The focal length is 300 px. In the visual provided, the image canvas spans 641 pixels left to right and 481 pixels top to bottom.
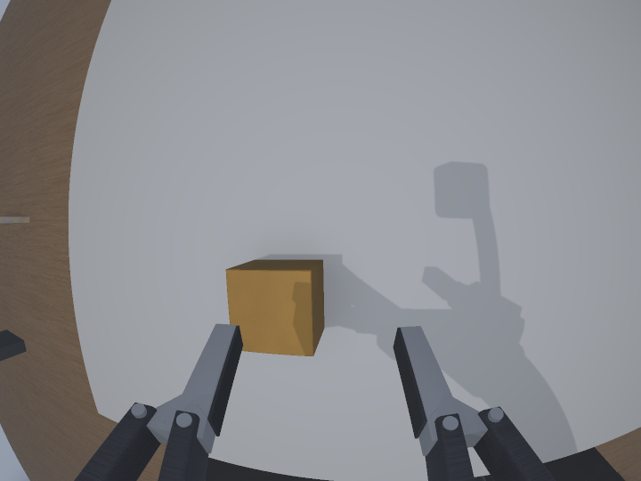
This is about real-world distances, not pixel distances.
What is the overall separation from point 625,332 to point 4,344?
2921 mm

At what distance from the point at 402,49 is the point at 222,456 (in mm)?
413

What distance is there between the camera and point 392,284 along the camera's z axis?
210 millimetres

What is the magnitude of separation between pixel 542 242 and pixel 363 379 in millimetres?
179

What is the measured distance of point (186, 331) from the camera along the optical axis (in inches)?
9.32

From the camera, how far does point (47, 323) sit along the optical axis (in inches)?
51.21

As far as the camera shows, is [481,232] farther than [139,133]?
No

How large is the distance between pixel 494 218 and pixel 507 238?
0.74 inches

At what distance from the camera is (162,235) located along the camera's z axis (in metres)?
0.235

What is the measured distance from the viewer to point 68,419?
1358mm

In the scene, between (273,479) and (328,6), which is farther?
(273,479)

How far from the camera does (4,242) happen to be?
1365 millimetres

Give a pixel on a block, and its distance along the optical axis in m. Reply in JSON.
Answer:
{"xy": [278, 305], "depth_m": 0.168}

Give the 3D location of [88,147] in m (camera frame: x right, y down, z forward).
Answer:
(-0.252, -0.101, 0.246)

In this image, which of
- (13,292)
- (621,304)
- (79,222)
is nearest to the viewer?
(621,304)

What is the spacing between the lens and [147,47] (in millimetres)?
230

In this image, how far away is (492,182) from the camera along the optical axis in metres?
0.195

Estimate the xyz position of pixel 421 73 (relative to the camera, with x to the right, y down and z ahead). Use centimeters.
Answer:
(7.8, -12.9, 19.7)
